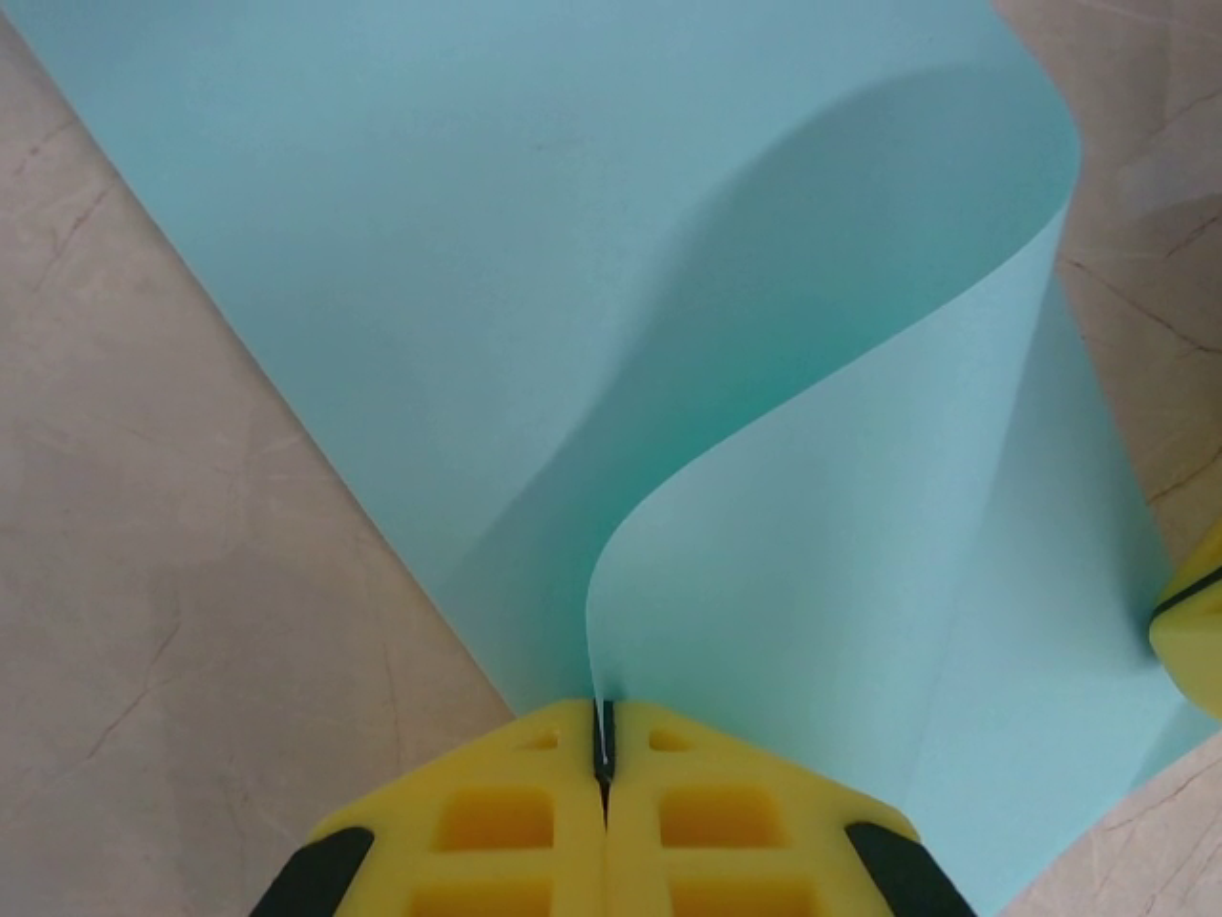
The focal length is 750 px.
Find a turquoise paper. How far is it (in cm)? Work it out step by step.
Position in the image: (655, 306)
Endpoints: (387, 535), (1034, 64)
Size in pixels = √((1034 - 387)² + (535 - 64)²) = 800 px
Actual size ≈ 10.3 cm
Depth = focal length · actual size / size in pixels = 750 · 10.3 / 800 = 9.7 cm
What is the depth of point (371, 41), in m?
0.077
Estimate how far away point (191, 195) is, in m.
0.075
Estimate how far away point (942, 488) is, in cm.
10.3
